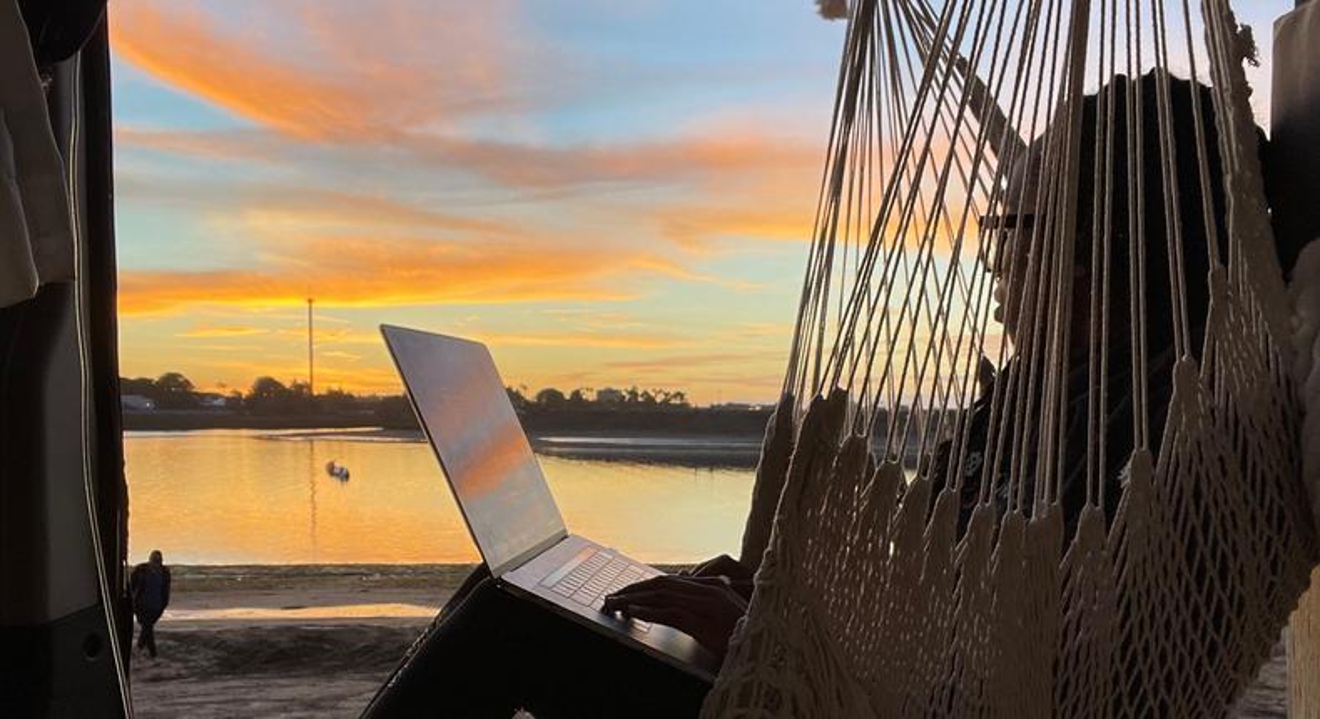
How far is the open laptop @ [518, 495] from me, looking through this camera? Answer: 62.5 inches, roughly.
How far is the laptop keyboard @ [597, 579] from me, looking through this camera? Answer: 59.8 inches, roughly.
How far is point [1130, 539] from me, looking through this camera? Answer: 55.6 inches, roughly.
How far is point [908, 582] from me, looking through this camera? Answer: 55.3 inches, roughly.
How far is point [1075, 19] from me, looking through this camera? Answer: 56.5 inches, roughly.
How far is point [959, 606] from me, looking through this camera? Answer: 55.5 inches, roughly.
